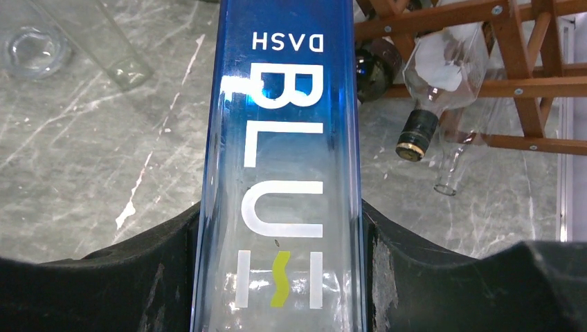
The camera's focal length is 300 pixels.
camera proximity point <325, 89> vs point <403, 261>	Point <403, 261>.
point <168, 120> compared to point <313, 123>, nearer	Point <313, 123>.
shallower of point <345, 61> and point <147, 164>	Point <345, 61>.
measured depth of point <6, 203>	40 centimeters.
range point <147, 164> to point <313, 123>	38 centimeters.
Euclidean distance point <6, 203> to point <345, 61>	51 centimeters.
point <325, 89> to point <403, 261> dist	7 centimeters.
